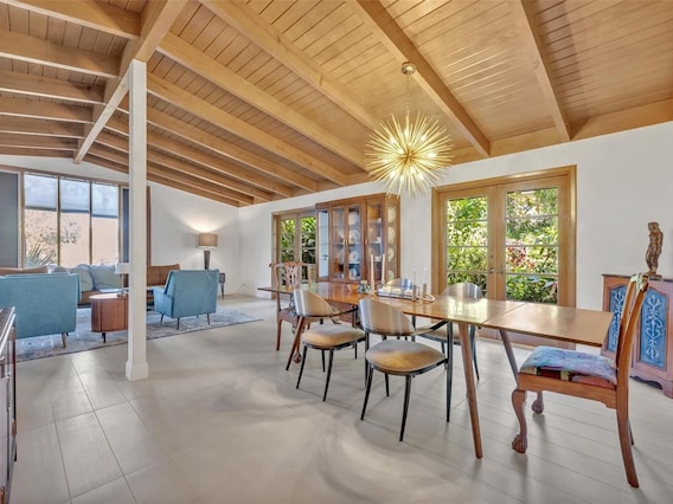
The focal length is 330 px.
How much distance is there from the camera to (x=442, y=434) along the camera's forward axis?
1.99m

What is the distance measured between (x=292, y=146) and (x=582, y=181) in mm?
3673

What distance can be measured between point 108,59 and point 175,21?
42.3 inches

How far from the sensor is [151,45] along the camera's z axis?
9.20 ft

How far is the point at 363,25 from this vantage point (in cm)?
259

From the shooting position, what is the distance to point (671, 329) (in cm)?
247

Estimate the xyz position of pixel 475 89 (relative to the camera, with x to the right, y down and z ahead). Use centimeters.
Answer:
(133, -155, 311)

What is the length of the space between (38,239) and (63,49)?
4.46m

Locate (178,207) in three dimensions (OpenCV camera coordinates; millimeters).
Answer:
(-3632, -1023, 7727)

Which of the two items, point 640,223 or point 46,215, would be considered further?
point 46,215

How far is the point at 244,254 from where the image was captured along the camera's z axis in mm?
8517

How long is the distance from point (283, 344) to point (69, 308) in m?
2.43

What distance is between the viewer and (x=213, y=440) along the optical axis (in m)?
1.96

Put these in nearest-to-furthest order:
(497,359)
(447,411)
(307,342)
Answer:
(447,411) < (307,342) < (497,359)

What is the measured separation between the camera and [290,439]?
6.43 ft

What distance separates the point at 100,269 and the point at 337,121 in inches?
203

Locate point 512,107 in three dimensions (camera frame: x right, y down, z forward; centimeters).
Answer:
(180, -148, 333)

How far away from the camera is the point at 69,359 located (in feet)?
11.3

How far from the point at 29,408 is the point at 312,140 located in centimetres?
398

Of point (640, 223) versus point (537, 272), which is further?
point (537, 272)

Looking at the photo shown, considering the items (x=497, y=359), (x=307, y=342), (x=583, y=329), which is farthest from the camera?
(x=497, y=359)

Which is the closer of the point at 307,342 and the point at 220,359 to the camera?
the point at 307,342

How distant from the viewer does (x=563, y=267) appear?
3586 mm
